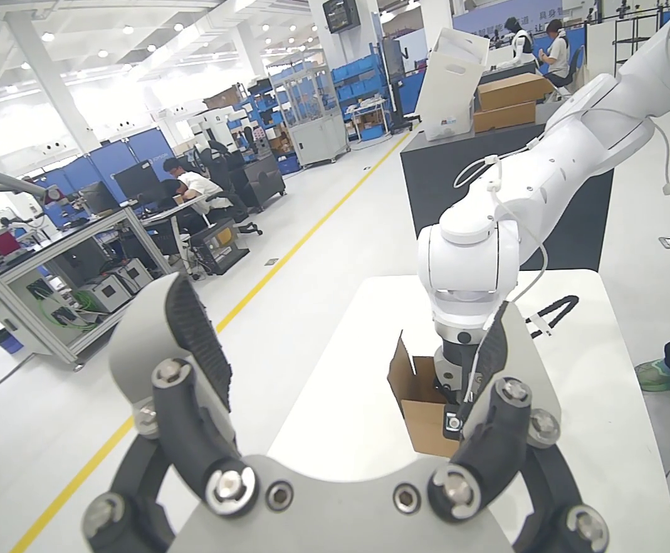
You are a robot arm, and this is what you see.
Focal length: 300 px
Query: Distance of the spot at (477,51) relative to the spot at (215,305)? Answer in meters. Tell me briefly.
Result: About 2.40 m.
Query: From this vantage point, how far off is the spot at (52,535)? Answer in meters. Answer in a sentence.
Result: I'd say 1.22 m.
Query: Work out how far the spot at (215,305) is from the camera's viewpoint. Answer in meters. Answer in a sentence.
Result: The camera is 2.57 m from the spot at (215,305).
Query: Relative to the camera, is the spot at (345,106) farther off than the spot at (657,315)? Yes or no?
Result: Yes
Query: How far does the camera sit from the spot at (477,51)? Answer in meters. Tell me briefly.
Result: Around 1.11 m.
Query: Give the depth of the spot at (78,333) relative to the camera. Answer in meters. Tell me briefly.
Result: 2.43 m.
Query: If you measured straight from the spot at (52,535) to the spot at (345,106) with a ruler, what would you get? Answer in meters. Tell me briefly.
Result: approx 7.06 m
